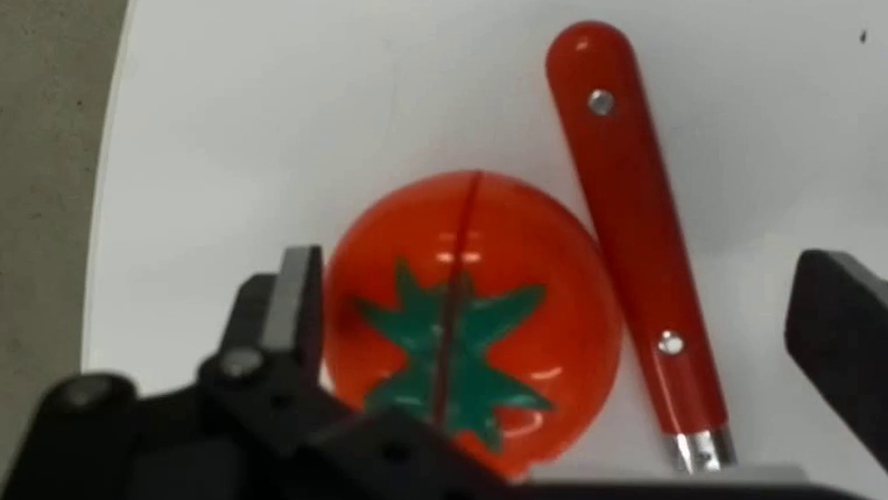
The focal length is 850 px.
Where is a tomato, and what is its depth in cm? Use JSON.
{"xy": [471, 307], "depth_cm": 16.1}
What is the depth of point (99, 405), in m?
0.104
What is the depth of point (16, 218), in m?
1.051
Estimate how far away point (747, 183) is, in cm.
17.8
